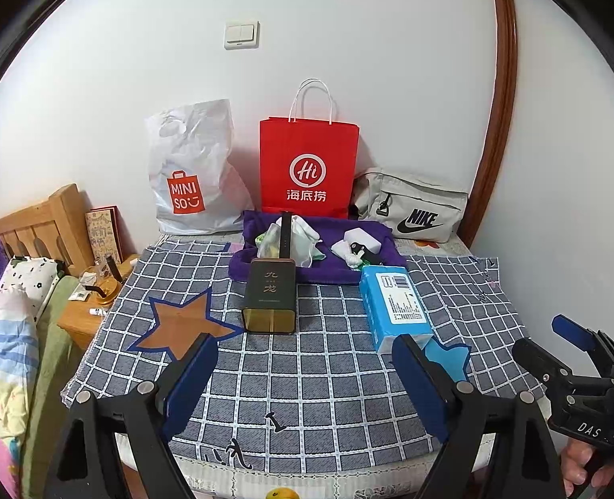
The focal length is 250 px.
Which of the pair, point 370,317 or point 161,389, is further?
point 370,317

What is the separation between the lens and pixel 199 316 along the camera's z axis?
15.01 inches

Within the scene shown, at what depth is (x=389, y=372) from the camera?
322 mm

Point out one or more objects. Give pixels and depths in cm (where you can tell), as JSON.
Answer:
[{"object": "blue tissue pack", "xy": [395, 304], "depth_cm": 36.8}, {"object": "purple towel", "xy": [320, 268], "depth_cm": 51.0}, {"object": "wooden bed", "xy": [37, 224]}, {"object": "white Miniso bag", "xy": [188, 172], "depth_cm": 45.7}, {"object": "grey Nike pouch", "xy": [412, 208], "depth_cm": 60.3}, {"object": "checked cloth", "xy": [309, 376], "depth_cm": 31.5}]

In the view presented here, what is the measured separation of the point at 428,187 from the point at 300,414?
2.013 feet

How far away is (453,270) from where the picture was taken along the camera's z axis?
1.819ft

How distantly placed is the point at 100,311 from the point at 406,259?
863 mm

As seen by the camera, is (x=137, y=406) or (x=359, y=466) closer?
(x=137, y=406)

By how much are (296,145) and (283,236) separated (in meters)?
0.22

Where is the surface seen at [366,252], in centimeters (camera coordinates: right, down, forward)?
(13.0, 0.5, 53.0)

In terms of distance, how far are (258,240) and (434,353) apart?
1.391 ft

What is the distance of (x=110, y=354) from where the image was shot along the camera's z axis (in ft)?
0.92

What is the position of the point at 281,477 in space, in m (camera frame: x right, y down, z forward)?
(-0.030, 0.262, 0.192)

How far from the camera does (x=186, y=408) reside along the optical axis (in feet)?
0.22

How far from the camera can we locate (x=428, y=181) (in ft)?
2.04

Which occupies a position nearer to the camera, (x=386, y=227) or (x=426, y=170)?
(x=386, y=227)

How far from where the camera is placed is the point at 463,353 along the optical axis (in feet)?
1.11

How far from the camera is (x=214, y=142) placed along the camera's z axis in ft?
1.47
